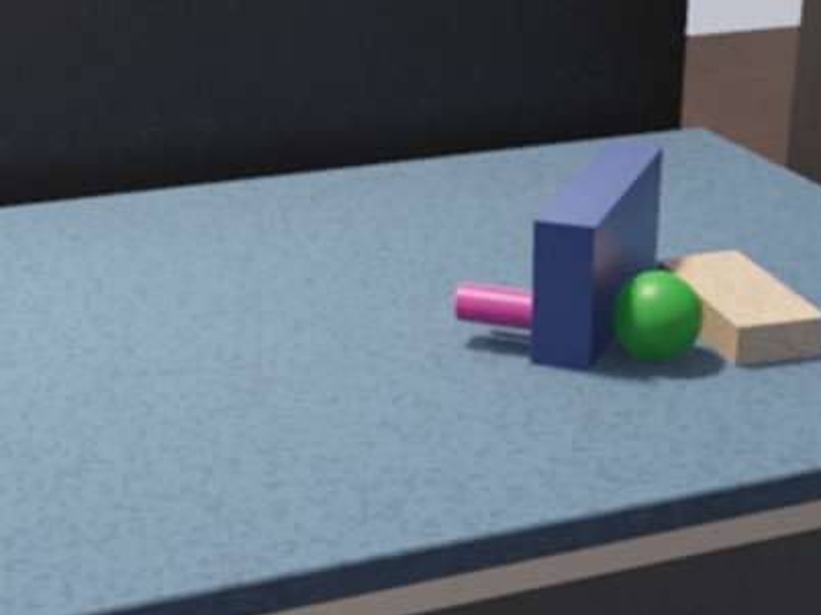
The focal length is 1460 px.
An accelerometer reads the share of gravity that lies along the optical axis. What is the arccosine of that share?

68 deg

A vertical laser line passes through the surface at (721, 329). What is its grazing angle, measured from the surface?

1 deg

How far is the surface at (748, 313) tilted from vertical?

89 deg

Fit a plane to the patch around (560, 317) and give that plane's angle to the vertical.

0 deg

